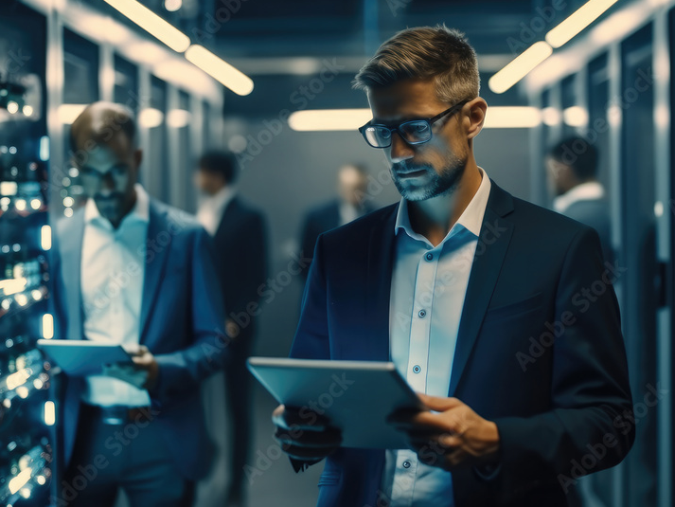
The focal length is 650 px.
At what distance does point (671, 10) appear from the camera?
2.86 meters

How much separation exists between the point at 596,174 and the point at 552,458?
2.04 m

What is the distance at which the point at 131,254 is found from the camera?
2776mm

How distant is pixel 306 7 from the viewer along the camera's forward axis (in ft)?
10.4

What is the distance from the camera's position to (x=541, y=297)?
148cm

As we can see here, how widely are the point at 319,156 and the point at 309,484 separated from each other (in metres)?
1.74

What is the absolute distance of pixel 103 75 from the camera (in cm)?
311

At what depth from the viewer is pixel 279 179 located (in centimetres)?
305

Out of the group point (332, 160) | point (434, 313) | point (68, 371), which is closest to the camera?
point (434, 313)

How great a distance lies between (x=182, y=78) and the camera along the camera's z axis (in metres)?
3.12

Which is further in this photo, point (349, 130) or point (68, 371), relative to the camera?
point (349, 130)

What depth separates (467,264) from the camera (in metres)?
1.61

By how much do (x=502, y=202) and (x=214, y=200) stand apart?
5.77 feet

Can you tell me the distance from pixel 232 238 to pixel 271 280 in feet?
0.88

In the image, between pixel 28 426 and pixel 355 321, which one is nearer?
pixel 355 321

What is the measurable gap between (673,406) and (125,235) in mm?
2556

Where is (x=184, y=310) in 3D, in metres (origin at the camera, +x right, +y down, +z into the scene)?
(-0.64, 0.24, 2.70)

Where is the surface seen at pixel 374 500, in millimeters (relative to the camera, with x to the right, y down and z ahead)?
(89, 595, 1564)

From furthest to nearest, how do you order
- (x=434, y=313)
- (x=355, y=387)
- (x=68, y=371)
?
(x=68, y=371), (x=434, y=313), (x=355, y=387)

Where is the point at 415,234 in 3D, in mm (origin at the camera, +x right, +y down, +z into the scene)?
(199, -48, 1660)

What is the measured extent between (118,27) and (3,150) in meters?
0.80

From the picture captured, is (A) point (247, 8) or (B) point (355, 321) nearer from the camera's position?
(B) point (355, 321)

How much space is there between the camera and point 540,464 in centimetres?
137
